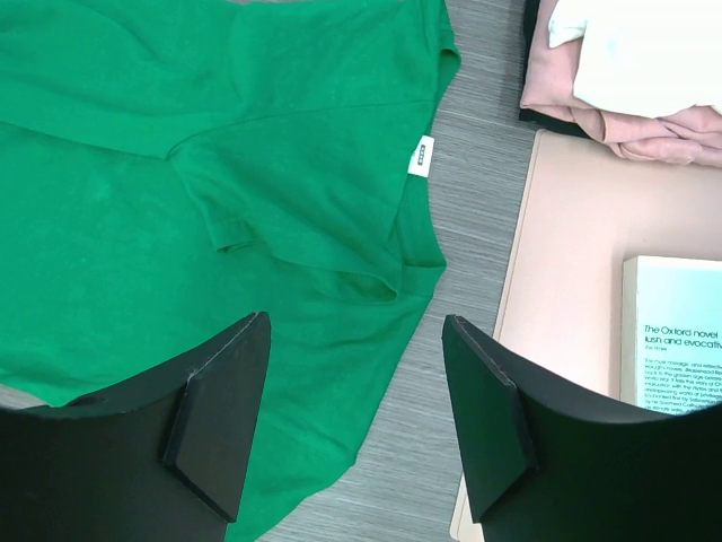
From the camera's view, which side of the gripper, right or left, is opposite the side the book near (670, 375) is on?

Left.

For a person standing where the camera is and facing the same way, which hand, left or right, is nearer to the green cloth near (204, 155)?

Left.

